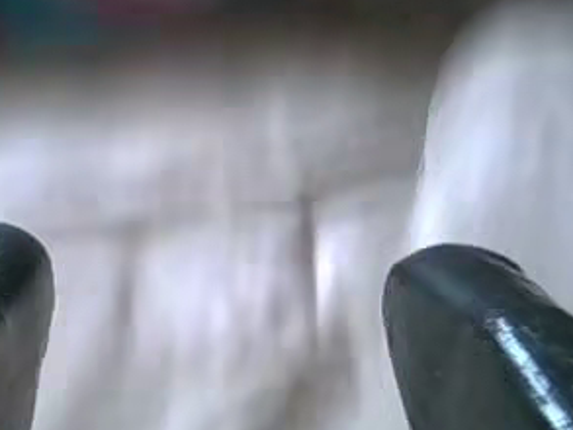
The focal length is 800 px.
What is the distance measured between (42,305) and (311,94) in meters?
0.729

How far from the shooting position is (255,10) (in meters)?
0.934

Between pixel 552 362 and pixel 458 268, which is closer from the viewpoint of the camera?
pixel 552 362

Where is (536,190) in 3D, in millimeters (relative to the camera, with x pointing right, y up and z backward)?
(160, 15, -536)

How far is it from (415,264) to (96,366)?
18.11 inches

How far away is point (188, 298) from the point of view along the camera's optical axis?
585 mm

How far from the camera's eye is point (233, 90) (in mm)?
812

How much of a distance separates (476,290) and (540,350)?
13 mm

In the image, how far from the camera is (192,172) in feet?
2.299

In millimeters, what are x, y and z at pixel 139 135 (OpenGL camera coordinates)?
(-140, 75, -748)

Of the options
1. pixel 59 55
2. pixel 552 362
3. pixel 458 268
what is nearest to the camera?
pixel 552 362

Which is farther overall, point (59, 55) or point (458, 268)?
point (59, 55)

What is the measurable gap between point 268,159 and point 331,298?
0.576 feet

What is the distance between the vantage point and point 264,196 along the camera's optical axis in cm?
67.9

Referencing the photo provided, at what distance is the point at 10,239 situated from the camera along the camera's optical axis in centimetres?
9.2

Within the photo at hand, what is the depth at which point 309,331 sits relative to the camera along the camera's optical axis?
22.22 inches

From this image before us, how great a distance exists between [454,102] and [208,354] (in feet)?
0.951

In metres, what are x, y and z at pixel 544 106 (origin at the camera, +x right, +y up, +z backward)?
(0.188, 0.079, -0.612)

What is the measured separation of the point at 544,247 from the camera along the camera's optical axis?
0.490 meters

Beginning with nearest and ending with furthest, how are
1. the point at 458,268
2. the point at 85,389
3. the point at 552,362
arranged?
1. the point at 552,362
2. the point at 458,268
3. the point at 85,389

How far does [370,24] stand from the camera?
91.8 cm

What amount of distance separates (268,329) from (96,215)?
0.188 meters

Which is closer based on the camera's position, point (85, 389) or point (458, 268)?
point (458, 268)
